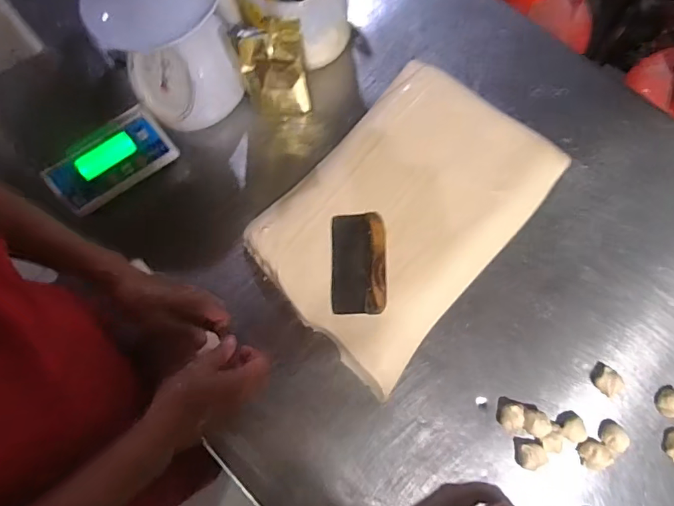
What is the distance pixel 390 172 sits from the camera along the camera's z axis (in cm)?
70.0

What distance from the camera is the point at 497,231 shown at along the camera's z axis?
0.656m

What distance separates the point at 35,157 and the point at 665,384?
0.934 metres

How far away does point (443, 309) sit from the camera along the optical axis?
2.135 ft

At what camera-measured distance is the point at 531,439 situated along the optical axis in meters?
0.591

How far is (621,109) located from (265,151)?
1.914ft

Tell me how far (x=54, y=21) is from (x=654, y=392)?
44.38 inches

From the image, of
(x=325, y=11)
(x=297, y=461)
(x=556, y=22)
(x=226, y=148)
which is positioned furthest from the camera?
(x=556, y=22)

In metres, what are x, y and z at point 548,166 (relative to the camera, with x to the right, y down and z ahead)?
(0.312, -0.127, 0.655)

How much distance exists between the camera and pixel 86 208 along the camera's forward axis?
70.5 cm

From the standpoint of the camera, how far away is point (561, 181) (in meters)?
0.699

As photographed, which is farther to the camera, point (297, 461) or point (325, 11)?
point (325, 11)

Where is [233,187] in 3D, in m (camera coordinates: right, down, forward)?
(-0.160, -0.103, 0.746)

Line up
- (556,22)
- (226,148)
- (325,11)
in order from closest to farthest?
(325,11) → (226,148) → (556,22)

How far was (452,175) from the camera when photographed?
0.678 meters

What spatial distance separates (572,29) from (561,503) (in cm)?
93.4

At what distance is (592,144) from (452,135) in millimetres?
236

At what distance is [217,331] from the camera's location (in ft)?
2.080

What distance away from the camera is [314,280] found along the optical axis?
0.656 meters

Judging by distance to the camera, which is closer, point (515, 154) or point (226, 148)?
point (515, 154)

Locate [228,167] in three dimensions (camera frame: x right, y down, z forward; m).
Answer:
(-0.171, -0.137, 0.758)

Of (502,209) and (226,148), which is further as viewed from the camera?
(226,148)

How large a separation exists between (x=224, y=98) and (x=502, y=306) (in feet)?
1.800
